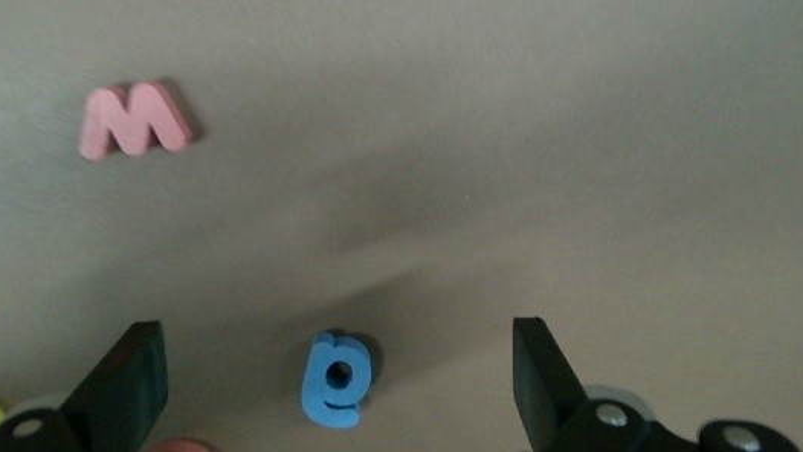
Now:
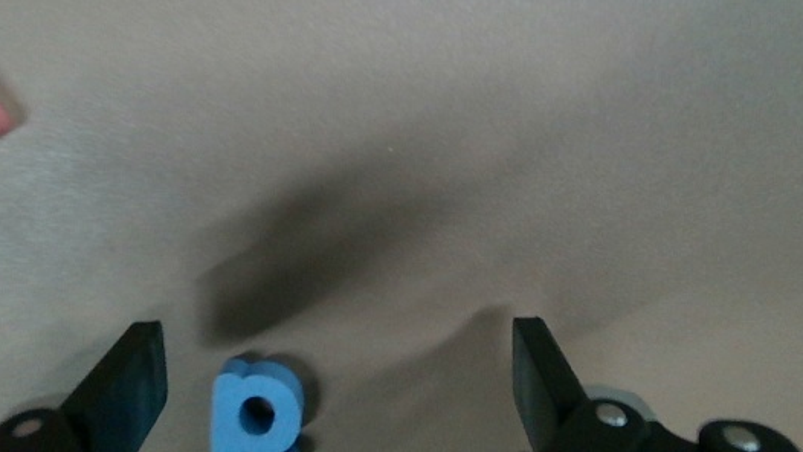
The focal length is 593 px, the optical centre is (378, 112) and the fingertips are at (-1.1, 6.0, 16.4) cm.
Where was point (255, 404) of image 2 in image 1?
[338, 367]
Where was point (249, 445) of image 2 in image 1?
[330, 396]
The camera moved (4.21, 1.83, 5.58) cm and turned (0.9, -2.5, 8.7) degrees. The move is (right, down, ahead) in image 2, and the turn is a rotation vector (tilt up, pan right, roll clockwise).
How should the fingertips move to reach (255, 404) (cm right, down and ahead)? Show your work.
Match in image 1: (338, 367)
Lens distortion: small
With the camera's turn undone = (338, 367) rotated by (-0.9, 2.5, -8.7) degrees = (404, 379)
Shift in x = 404 - 255 = 149 px
Pixels from centre = 404 - 378 = 26 px
Depth = (focal length * move right - pixels from centre * move ahead) / shift = (593 * 4.21 - 26 * 5.58) / 149 = (2496.53 - 145.08) / 149 = 2351.45 / 149 = 15.8 cm
Right of the camera = (x - centre x) * depth / focal length = (255 - 378) * 15.8 / 593 = -3.3 cm
Down from the camera = (y - centre y) * depth / focal length = (404 - 112) * 15.8 / 593 = 7.8 cm
From the fingertips = (right, down, depth) - fingertips = (-3.3, 7.8, 15.8) - (-1.1, 6.0, 16.4) = (-2.2, 1.8, -0.6) cm
Between the fingers? maybe
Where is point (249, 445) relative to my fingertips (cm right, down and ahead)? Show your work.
Match in image 1: (330, 396)
Lens distortion: small
With the camera's turn undone = (330, 396) rotated by (-0.9, 2.5, -8.7) degrees = (400, 409)
Shift in x = 400 - 249 = 151 px
Pixels from centre = 400 - 378 = 22 px
Depth = (focal length * move right - pixels from centre * move ahead) / shift = (593 * 4.21 - 22 * 5.58) / 151 = (2496.53 - 122.76) / 151 = 2373.77 / 151 = 15.7 cm
Right of the camera = (x - centre x) * depth / focal length = (249 - 378) * 15.7 / 593 = -3.4 cm
Down from the camera = (y - centre y) * depth / focal length = (445 - 112) * 15.7 / 593 = 8.8 cm
From the fingertips = (right, down, depth) - fingertips = (-3.4, 8.8, 15.7) - (-1.1, 6.0, 16.4) = (-2.3, 2.8, -0.7) cm
Between the fingers? no
